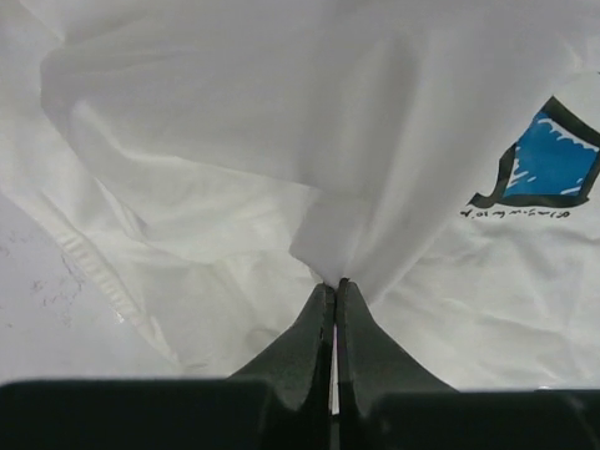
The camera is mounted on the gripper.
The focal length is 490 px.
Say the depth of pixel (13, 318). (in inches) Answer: The camera is 13.4 in from pixel (13, 318).
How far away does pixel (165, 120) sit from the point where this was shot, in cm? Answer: The camera is 23.2 cm from pixel (165, 120).
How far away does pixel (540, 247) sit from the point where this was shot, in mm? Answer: Approximately 286 mm.
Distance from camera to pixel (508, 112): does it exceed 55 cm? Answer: No.
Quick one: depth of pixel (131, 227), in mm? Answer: Approximately 269 mm.
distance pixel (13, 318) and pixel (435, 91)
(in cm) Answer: Straight line: 30.7 cm.
